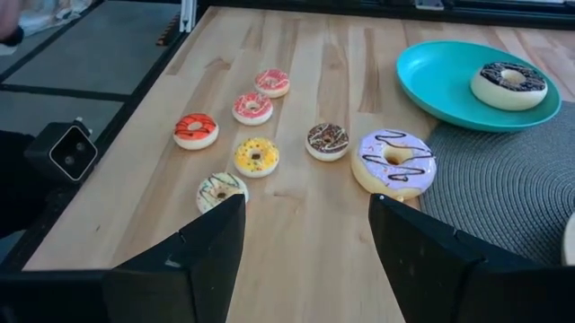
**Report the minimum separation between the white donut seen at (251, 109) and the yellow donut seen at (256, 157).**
3.9 centimetres

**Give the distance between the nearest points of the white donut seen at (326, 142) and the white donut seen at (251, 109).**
5.9 centimetres

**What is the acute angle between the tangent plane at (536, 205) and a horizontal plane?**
1°

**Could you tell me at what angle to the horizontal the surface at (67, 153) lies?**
77°

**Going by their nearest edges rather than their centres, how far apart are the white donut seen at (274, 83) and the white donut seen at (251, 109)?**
1.2 centimetres

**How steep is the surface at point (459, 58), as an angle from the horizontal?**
27°

